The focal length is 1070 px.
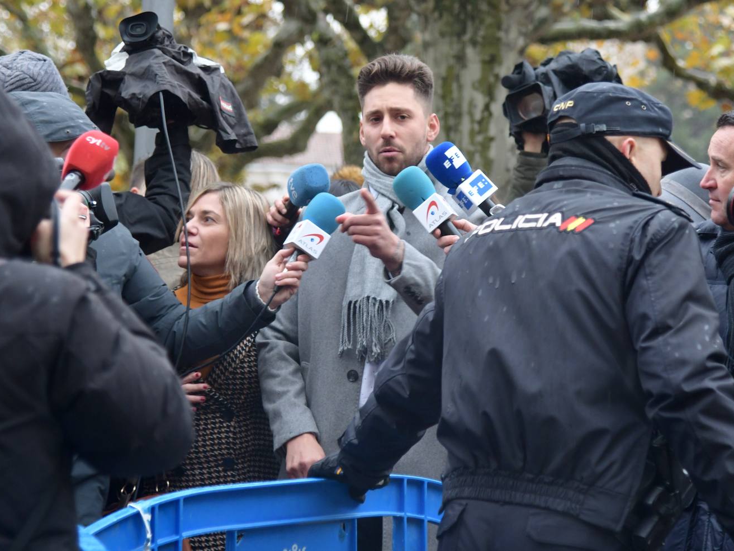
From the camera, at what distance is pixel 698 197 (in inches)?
182

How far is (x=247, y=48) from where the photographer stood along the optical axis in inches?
585

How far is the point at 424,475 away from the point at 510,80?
2.10 metres

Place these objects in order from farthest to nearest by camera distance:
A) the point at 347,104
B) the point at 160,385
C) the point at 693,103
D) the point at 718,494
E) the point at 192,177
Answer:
the point at 693,103
the point at 347,104
the point at 192,177
the point at 718,494
the point at 160,385

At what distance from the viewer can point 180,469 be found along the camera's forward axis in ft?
13.5

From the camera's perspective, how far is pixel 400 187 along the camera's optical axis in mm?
3828

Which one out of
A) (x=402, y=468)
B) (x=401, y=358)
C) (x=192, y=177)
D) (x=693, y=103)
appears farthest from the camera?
(x=693, y=103)

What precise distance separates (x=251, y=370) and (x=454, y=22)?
4.90m

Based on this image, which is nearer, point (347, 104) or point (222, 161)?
point (347, 104)

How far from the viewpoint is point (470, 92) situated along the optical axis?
836cm

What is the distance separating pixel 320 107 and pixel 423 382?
11.8m

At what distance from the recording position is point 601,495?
2666 millimetres

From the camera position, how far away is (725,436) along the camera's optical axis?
2582mm

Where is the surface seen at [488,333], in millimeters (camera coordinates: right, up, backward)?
(327, -157, -2888)

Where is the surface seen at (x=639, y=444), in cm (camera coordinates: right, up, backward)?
(69, -43, -271)

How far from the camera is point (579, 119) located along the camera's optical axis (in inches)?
123

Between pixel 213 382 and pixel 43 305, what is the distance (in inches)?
93.5

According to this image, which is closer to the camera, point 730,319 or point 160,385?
point 160,385

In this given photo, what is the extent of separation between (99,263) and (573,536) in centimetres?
189

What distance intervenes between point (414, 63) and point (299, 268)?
1341mm

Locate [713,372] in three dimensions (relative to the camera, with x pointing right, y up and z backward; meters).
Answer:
(0.85, -0.24, -2.62)

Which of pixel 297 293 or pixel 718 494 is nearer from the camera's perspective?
pixel 718 494

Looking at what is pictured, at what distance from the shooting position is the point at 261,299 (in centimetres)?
379
